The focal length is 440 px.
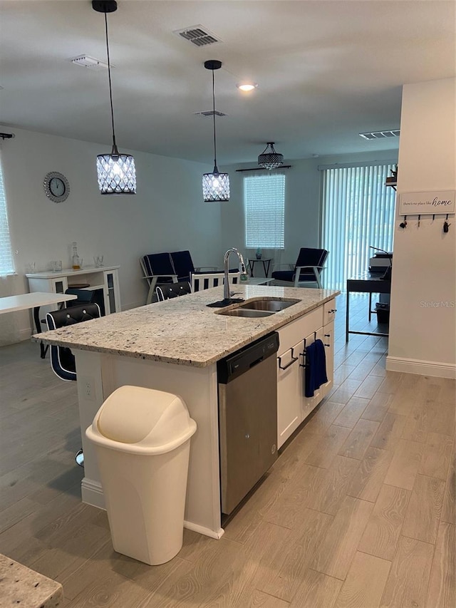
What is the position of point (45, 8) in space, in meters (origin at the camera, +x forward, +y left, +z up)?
(2.21, 0.92, 1.50)

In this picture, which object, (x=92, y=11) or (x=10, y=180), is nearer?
(x=92, y=11)

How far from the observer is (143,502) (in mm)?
1668

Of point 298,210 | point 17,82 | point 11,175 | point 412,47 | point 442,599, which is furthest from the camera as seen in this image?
point 298,210

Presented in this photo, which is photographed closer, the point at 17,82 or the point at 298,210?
the point at 17,82

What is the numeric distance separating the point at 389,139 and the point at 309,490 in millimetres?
5501

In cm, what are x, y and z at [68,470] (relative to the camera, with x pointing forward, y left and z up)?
(247, 91, -94)

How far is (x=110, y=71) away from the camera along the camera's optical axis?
3.11 metres

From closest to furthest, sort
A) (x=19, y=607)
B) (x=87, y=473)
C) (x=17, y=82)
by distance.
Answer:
(x=19, y=607) < (x=87, y=473) < (x=17, y=82)

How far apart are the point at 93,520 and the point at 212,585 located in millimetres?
701

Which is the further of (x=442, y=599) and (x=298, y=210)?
(x=298, y=210)

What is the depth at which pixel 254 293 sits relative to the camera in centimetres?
327

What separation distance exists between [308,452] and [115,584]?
4.34 ft

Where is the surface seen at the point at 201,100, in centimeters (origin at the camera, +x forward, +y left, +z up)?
(391, 23, 183)

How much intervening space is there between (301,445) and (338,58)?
100 inches

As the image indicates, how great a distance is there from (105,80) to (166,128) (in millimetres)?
1870

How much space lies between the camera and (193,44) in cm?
266

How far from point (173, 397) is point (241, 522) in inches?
29.9

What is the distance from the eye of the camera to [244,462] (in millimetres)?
2008

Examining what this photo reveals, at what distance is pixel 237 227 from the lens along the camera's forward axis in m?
9.01

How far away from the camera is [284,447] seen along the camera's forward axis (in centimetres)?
265

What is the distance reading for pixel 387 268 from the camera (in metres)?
4.93

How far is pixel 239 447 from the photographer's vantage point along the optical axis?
195 centimetres
